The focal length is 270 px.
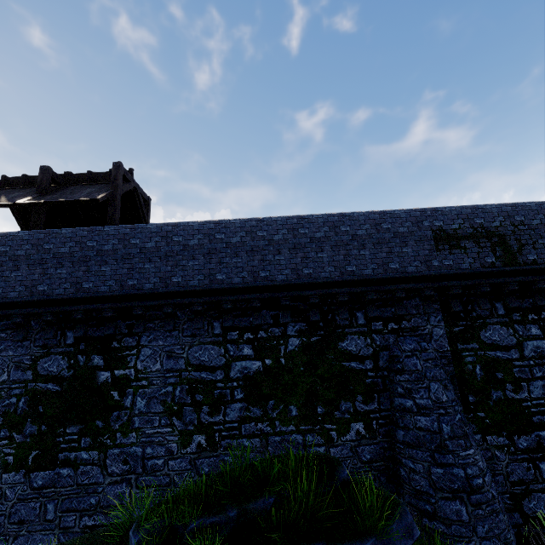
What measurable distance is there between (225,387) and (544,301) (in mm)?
11449

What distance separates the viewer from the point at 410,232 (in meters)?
9.82

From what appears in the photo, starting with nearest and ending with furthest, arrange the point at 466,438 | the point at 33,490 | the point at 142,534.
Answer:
the point at 142,534 → the point at 466,438 → the point at 33,490

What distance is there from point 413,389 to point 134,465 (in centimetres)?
885

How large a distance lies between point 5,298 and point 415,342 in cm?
1371

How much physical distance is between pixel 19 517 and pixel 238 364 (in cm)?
762

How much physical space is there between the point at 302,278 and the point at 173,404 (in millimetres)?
5876

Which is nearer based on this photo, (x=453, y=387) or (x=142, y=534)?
(x=142, y=534)

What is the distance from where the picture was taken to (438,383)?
823cm

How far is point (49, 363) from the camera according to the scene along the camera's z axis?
909 cm

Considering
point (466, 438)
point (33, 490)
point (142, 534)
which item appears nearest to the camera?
point (142, 534)

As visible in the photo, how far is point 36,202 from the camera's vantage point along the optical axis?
1002 centimetres

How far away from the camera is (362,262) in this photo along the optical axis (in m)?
9.52

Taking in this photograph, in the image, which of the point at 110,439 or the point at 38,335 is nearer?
the point at 110,439

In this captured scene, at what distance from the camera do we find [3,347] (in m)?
9.20

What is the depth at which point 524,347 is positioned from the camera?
30.6ft

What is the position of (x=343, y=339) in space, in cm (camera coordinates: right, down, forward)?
(244, 229, 934)

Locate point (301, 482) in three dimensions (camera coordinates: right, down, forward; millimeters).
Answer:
(564, 4149, 5387)

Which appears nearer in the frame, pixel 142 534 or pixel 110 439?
pixel 142 534

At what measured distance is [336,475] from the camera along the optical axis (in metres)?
5.74

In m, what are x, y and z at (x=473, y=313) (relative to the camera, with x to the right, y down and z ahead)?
(7.10, 1.46, 9.60)

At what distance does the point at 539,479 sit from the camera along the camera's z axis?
8336 mm

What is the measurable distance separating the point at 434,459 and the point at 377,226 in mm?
7206
